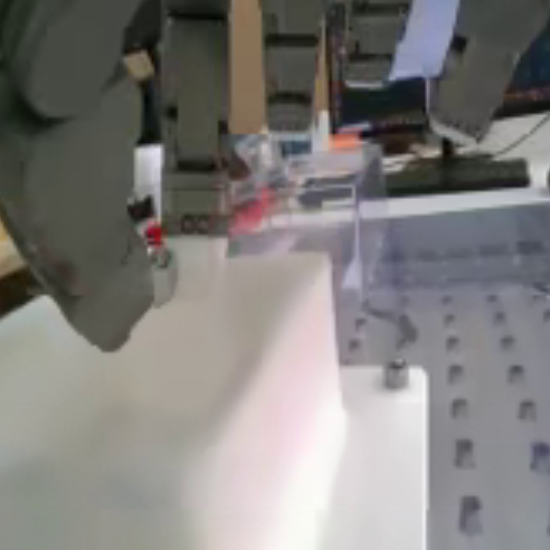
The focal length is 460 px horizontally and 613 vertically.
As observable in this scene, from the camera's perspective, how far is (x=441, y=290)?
0.957ft

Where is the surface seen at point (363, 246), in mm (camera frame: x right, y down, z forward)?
(66, -16, 344)

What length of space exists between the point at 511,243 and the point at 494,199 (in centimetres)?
45.5

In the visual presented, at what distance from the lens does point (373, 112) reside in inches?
42.49

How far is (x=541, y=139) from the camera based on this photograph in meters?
1.04

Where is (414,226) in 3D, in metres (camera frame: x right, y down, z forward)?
(0.129, -0.034, 0.427)

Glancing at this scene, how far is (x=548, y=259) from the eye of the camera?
30.6cm

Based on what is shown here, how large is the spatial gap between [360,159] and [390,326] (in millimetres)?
199

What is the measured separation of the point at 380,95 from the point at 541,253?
813 mm

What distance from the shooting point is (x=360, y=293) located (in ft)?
1.01

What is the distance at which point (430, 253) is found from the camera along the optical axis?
0.35 meters

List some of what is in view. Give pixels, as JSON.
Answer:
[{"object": "larger nut", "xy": [166, 273]}, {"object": "white container", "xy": [88, 437]}, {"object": "screw", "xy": [397, 373]}]

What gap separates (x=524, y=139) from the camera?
1.04m

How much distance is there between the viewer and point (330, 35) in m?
1.11
